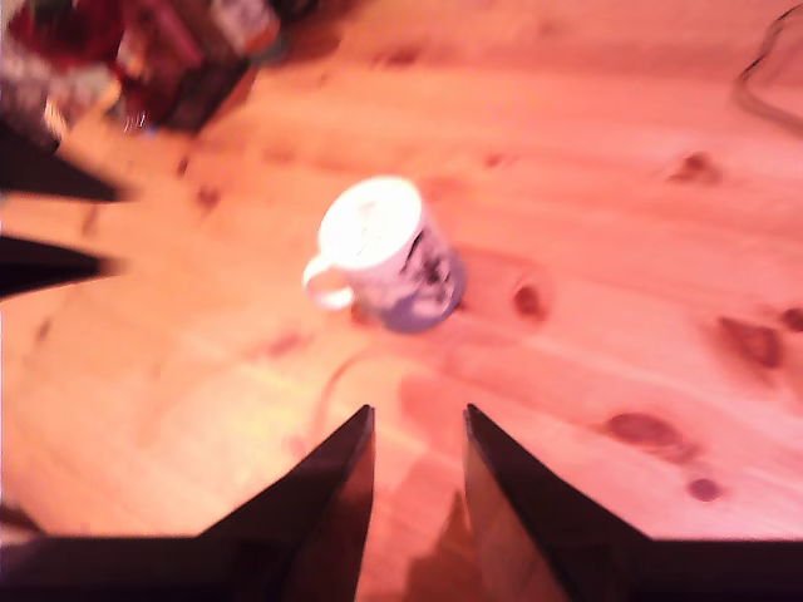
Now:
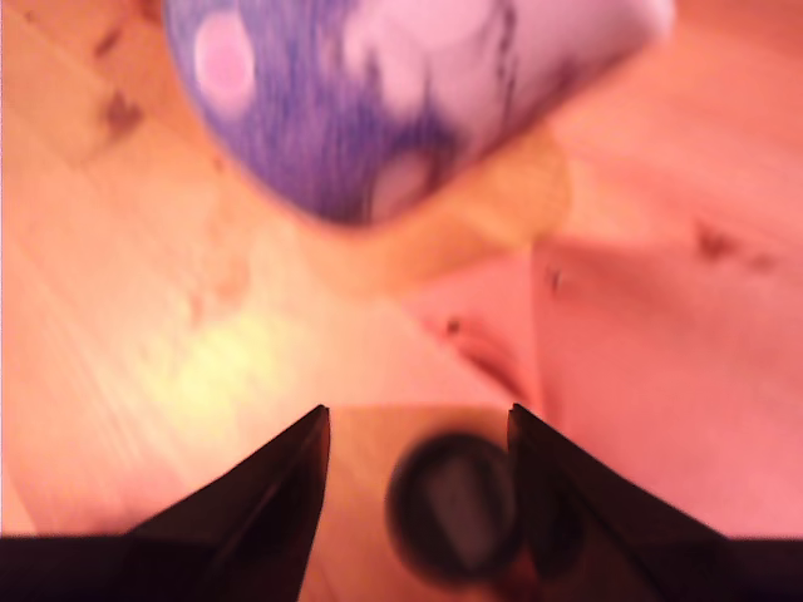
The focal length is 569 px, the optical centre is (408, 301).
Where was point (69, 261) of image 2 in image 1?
[211, 265]
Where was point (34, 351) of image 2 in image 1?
[211, 305]
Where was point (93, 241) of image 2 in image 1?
[219, 252]
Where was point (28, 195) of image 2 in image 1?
[174, 245]
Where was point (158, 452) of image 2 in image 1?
[286, 317]
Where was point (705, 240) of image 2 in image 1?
[491, 158]
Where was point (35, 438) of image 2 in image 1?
[228, 334]
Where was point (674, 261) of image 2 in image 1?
[480, 171]
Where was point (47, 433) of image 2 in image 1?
[232, 331]
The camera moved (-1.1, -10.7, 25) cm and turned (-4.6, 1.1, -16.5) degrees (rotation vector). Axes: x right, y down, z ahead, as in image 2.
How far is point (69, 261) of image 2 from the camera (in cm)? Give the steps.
Match in image 1: (211, 265)
Lens distortion: small
With the camera's turn undone = (211, 265) rotated by (4.6, -1.1, 16.5) degrees = (222, 162)
Parallax in x = 222 − 69 = 153 px
Pixels from centre = 222 − 408 = -186 px
Depth = (focal length × move right − pixels from centre × move ahead) / parallax = (569 × (-1.1) − (-186) × 25) / 153 = (-625.9 − (-4650)) / 153 = 4024.1 / 153 = 26.3 cm
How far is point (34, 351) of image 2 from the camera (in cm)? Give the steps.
Match in image 1: (211, 305)
Lens distortion: small
With the camera's turn undone = (211, 305) rotated by (4.6, -1.1, 16.5) degrees = (211, 201)
Parallax in x = 211 − 34 = 177 px
Pixels from centre = 211 − 408 = -197 px
Depth = (focal length × move right − pixels from centre × move ahead) / parallax = (569 × (-1.1) − (-197) × 25) / 177 = (-625.9 − (-4925)) / 177 = 4299.1 / 177 = 24.3 cm
